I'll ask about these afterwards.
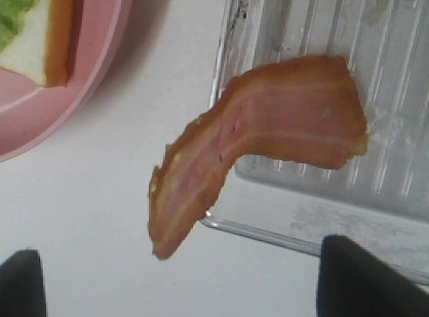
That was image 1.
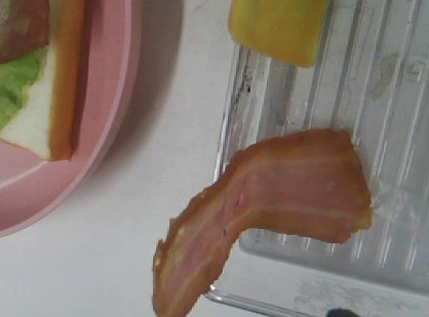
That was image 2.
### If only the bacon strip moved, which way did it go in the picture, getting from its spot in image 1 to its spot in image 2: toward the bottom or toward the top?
Toward the bottom.

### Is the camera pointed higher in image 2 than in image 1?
Yes.

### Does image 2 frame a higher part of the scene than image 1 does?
Yes.

